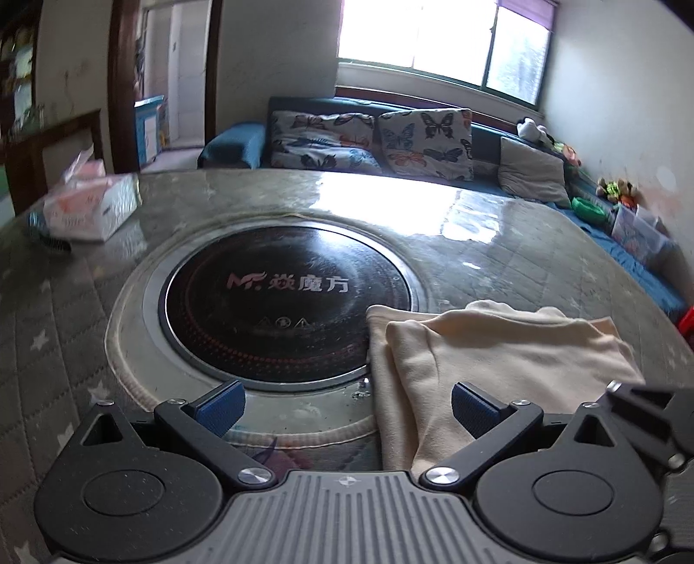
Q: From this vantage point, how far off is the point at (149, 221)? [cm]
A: 35.7 cm
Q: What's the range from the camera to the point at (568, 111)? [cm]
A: 200.3 cm
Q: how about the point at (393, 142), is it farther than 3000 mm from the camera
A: Nope
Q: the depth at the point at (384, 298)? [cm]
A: 29.2 cm
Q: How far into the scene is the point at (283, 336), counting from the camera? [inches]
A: 9.5 in
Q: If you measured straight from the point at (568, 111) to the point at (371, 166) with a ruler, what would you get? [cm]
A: 217.3 cm
